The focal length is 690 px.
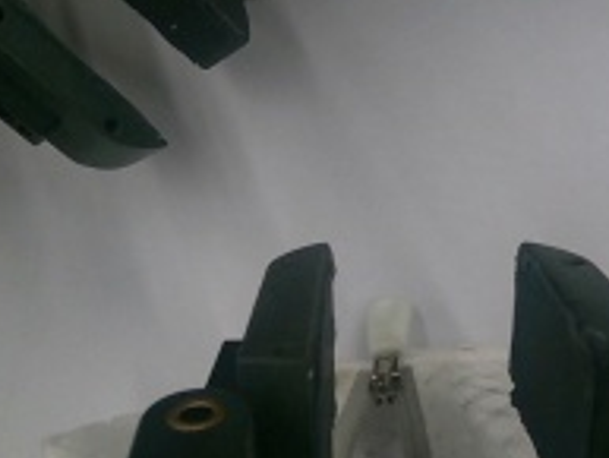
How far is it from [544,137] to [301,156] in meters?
0.06

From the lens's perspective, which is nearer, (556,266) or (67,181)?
(556,266)

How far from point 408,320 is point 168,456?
10.3 cm

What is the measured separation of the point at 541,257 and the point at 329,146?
0.327 feet

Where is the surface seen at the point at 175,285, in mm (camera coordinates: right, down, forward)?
(-32, 15, 175)

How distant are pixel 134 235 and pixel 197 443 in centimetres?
12.4

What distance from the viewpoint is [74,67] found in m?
0.14

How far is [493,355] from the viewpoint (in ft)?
0.50

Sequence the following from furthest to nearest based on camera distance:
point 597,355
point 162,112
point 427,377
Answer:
point 162,112 > point 427,377 > point 597,355

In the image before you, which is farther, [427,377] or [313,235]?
[313,235]

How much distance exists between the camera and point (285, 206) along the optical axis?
0.589 feet

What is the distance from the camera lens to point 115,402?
165 mm

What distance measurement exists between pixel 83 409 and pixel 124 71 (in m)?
0.10

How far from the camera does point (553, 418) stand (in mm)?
81

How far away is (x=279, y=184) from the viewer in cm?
18.3

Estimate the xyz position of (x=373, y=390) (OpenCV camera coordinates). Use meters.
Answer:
(0.016, 0.036, 0.151)

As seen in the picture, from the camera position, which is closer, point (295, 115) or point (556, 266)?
point (556, 266)

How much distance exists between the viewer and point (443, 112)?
0.602 feet

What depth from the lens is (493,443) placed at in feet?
0.47

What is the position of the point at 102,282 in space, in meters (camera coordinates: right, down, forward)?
(-0.051, 0.014, 0.179)

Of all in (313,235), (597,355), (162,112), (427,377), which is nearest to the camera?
(597,355)

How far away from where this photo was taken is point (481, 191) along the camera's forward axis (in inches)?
6.76

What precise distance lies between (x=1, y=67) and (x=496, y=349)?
11.7 centimetres
